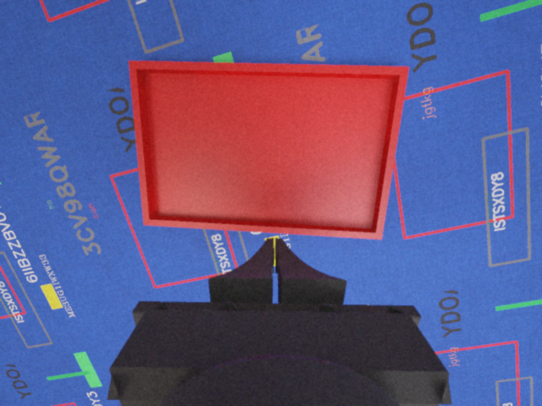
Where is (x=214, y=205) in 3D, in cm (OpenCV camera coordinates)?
(-4.2, 0.2, 17.7)

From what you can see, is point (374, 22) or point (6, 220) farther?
point (6, 220)

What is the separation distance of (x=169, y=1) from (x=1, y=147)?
0.547ft

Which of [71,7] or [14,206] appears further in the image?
[14,206]

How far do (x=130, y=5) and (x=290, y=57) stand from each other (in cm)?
10.7

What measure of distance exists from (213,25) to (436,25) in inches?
5.37

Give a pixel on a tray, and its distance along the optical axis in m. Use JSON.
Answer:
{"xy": [267, 145], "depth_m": 0.165}

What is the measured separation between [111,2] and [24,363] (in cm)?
32.3

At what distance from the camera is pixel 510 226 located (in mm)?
169

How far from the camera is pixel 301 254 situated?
0.18 metres

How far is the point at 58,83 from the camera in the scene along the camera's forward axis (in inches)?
6.58

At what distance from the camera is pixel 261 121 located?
161mm

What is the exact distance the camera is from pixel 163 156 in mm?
171

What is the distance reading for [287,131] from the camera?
6.36 inches

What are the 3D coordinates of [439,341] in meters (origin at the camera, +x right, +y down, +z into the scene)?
(0.137, 0.112, 0.195)

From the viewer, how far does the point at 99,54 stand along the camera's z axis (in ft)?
0.53

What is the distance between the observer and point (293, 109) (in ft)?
0.52
